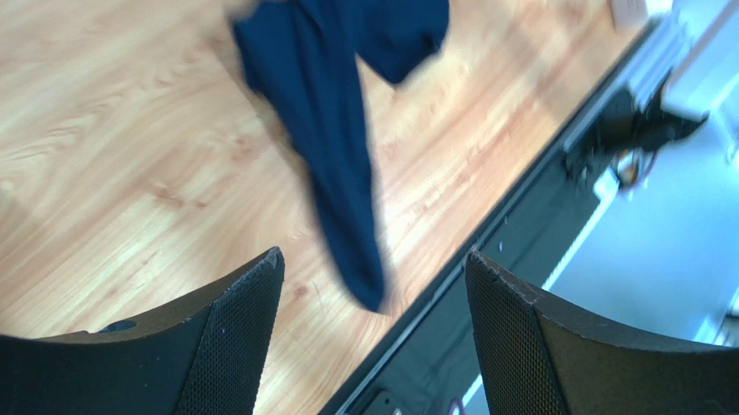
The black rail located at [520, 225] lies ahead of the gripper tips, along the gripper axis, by 25.0 cm.
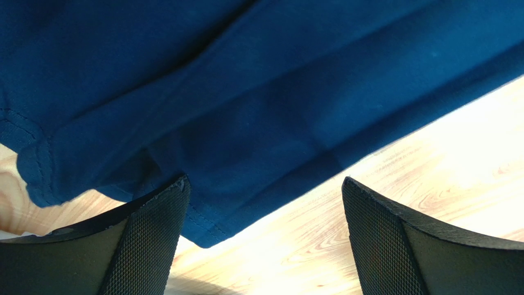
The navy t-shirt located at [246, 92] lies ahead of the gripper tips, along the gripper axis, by 1.4 cm.
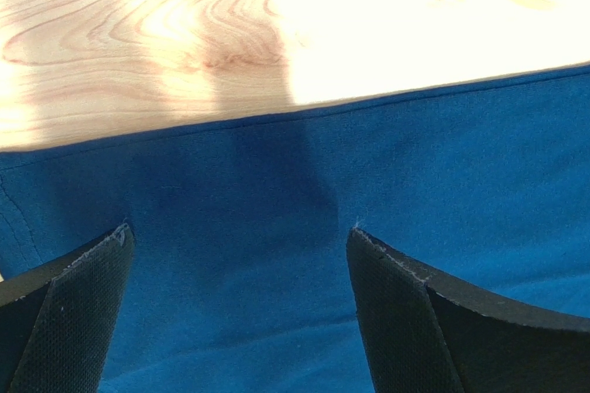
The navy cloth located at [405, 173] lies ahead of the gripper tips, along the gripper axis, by 2.0 cm.
